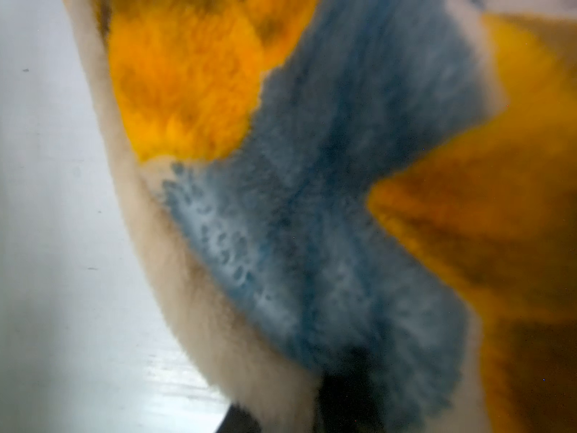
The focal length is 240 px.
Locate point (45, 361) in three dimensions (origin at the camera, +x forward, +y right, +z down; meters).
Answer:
(0.096, -0.099, 0.055)

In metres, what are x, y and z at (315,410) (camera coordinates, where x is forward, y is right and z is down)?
(0.063, 0.007, 0.047)

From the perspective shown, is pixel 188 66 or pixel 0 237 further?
pixel 0 237

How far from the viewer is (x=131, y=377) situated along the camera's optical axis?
96 millimetres

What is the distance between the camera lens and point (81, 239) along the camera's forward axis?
97 millimetres

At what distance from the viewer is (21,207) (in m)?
0.10

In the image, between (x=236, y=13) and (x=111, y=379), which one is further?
(x=111, y=379)

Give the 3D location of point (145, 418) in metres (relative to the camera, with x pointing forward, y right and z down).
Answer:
(0.096, -0.058, 0.076)

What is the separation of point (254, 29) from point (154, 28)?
3.2 cm

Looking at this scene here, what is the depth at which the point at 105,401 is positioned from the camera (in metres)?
0.10

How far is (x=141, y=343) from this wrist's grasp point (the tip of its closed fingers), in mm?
58

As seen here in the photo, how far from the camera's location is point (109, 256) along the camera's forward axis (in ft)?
0.32

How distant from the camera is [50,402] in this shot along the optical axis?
0.314 ft

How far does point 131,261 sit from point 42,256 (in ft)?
0.12

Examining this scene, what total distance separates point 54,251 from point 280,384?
0.10 meters

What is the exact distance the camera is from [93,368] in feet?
0.32

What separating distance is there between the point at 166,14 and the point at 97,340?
0.12 metres

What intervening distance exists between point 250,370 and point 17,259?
106 mm

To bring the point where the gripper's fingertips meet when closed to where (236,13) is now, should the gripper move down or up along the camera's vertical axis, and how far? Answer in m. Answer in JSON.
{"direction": "up", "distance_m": 0.108}

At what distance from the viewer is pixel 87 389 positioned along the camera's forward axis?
0.10 meters

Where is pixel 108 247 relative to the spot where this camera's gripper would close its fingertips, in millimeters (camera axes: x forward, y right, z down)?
(2, -71, -38)

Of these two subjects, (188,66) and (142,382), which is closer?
(188,66)

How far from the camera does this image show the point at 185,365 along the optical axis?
97 millimetres
